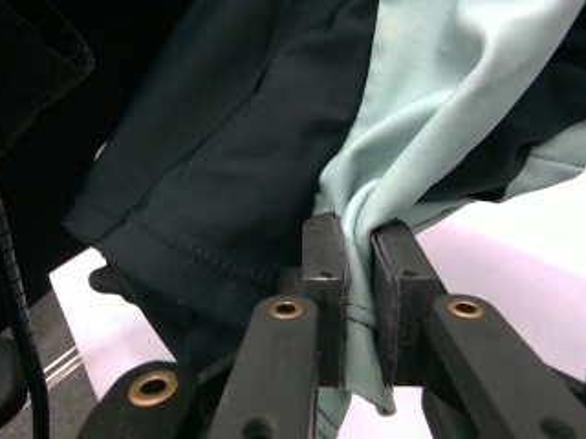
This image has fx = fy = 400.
Of the point at column 244, row 143 and the point at column 500, row 63, the one sitting further away is the point at column 244, row 143.
Of the point at column 292, row 302 and the point at column 235, row 108, the lower depth value goes to the point at column 292, row 302.
The actual distance between the point at column 500, row 63 and the point at column 359, row 410 is close to 20 cm.
The depth of the point at column 412, row 353 is 7 cm.
The point at column 431, row 105 is at a depth of 9 cm.
In this image, the depth of the point at column 359, row 410 is roughly 22 cm.
